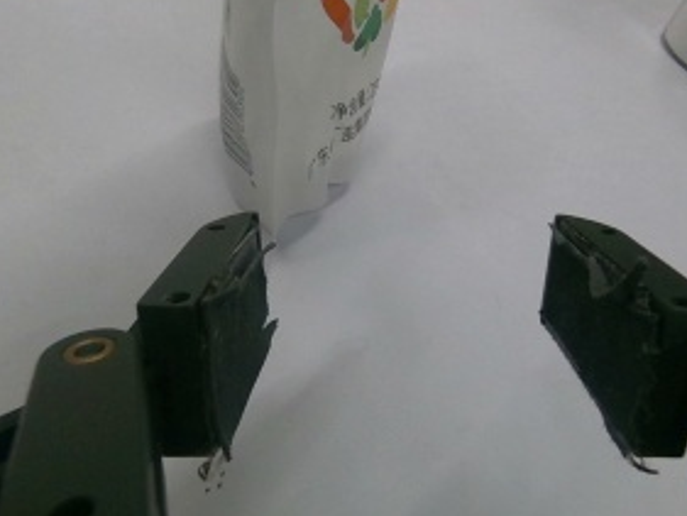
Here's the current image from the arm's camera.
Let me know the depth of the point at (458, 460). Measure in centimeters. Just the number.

13.3

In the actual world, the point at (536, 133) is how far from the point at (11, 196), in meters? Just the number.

0.198

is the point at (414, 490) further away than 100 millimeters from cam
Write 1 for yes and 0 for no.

1

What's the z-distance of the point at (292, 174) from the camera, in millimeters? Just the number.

149

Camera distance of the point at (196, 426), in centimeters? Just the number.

8.1

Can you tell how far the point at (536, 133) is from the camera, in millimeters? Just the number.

229

